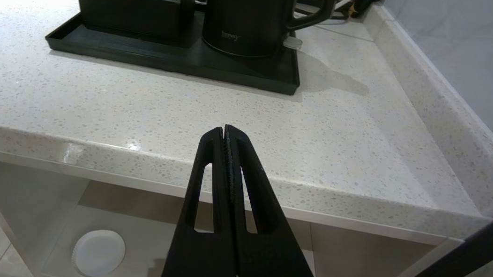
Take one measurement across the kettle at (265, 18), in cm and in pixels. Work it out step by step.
Physical size ≈ 17.8 cm
Edges: (205, 18), (328, 18)
Size in the image = 328 − 205 = 123 px
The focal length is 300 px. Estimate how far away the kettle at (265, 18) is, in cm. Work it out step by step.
Distance from the camera = focal length × physical size ÷ size in the image = 300 × 17.8 ÷ 123 = 43.4 cm
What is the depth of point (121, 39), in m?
0.457
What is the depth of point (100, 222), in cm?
68.6
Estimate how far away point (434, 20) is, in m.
0.448
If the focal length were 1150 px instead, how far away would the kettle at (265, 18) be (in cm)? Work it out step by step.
Distance from the camera = focal length × physical size ÷ size in the image = 1150 × 17.8 ÷ 123 = 166.4 cm
